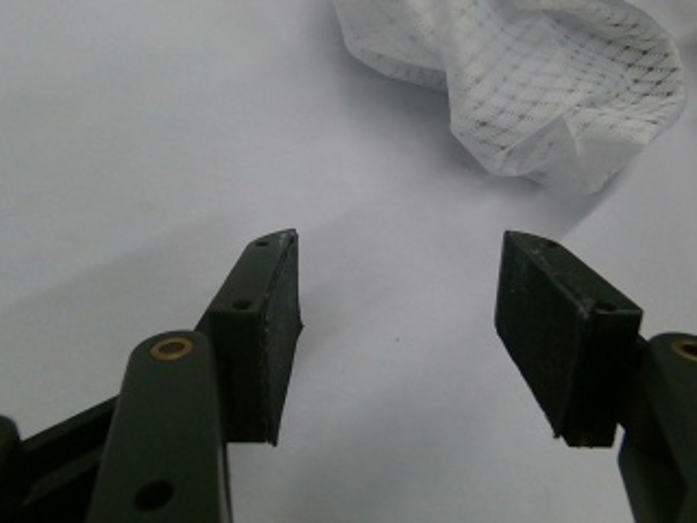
Operator: Distance from the point at (203, 105) to the point at (258, 412) (cm)?
Robot: about 11 centimeters
Operator: distance from camera to the point at (240, 423) (cm)?
Robot: about 8 centimeters
Operator: Say which is more distant from the camera: the point at (480, 166) or the point at (55, 125).
Robot: the point at (480, 166)
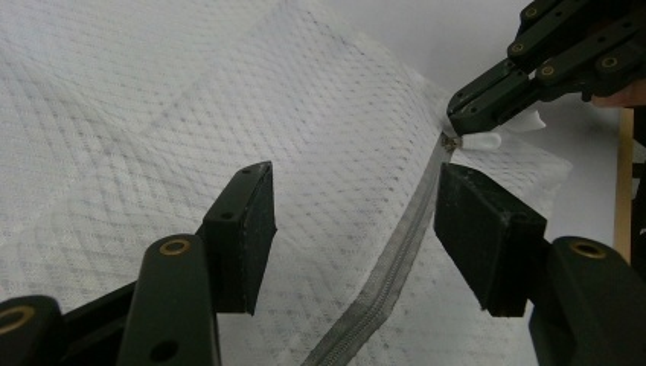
Operator: Distance from the point at (250, 243) to the point at (477, 231) (cm)?
Robot: about 6 centimeters
Operator: distance from camera to the point at (334, 26) (cm)?
Robot: about 21 centimeters
Operator: Say which is more distant from the camera: the point at (477, 231) or the point at (139, 215).
Robot: the point at (139, 215)
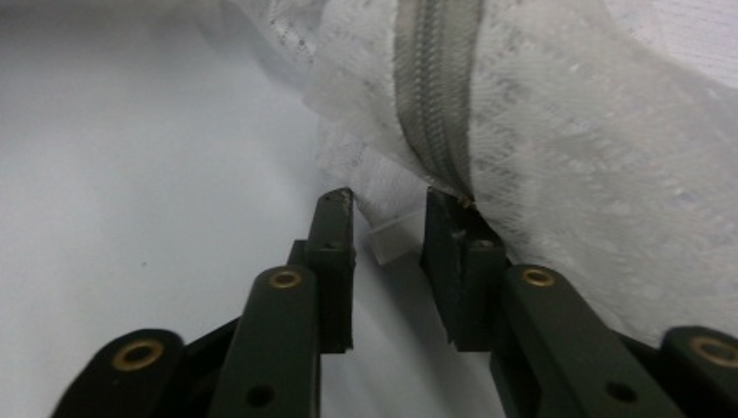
Operator: Distance from the point at (162, 201) to the point at (260, 242) (cm)?
Robot: about 4 centimeters
Operator: distance from camera to the point at (483, 46) (cm)?
Robot: about 7 centimeters
Operator: Say which is more distant from the camera: the point at (526, 323) or the point at (289, 201).
Robot: the point at (289, 201)
